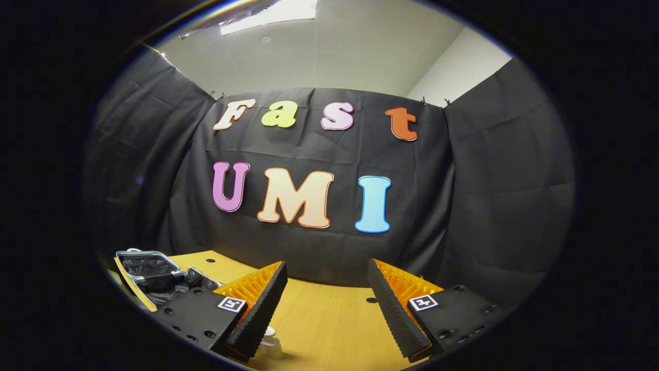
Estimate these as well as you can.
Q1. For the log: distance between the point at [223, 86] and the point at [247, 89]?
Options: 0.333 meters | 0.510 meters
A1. 0.510 meters

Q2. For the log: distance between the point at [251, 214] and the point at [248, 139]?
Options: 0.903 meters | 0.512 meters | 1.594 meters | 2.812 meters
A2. 0.512 meters

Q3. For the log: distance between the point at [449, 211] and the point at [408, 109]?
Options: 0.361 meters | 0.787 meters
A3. 0.787 meters

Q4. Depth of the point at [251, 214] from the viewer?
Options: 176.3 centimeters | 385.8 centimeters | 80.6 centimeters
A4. 80.6 centimeters

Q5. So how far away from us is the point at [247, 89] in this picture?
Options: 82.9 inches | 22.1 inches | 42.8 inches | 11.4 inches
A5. 82.9 inches

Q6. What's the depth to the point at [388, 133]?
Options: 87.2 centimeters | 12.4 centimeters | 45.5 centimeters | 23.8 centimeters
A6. 87.2 centimeters

